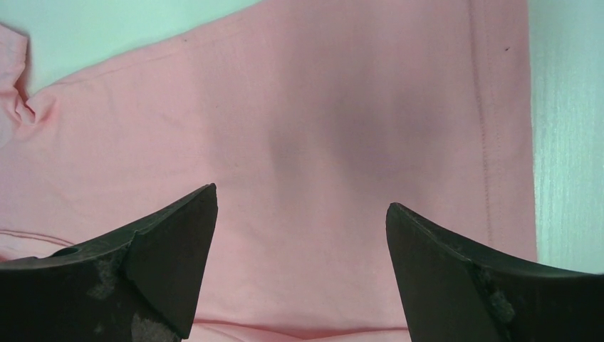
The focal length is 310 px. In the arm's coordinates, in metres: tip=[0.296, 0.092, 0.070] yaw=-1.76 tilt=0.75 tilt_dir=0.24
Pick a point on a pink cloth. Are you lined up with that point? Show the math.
Pink cloth: pixel (338, 106)
Going straight down, the gripper lands at: (330, 180)
Offset right in the picture ≈ 0.004 m
Offset up in the picture ≈ 0.048 m
Picture right, in the arm's axes = (cos(yaw), sin(yaw)) = (cos(-1.76), sin(-1.76)) = (-0.188, -0.982)
Picture up, in the arm's axes = (-sin(yaw), cos(yaw)) = (0.982, -0.188)
Move = offset right × picture right + offset up × picture up = 0.004 × (-0.188, -0.982) + 0.048 × (0.982, -0.188) = (0.046, -0.013) m
Goal = tip + move = (0.296, 0.092) + (0.046, -0.013) = (0.342, 0.079) m
Length of the move = √(0.046² + (-0.013)²) = 0.048 m
Lined up (within 0.02 m)? 0.048 ≥ 0.02, so no
